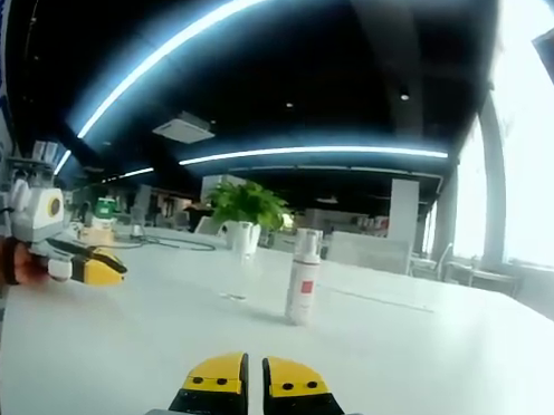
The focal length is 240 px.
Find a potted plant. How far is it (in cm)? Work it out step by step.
Position in the image: (247, 208)
Opposite edges: (218, 185), (260, 226)
Span in the image = sqrt((260 - 218)^2 + (226 - 185)^2) = 59 px
Real span: about 24.9 cm
Depth = focal length * real span / span in the image = 240 * 24.9 / 59 = 101.3 cm
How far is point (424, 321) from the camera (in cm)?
32.0
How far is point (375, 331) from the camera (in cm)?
28.0
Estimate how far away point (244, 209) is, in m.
0.937
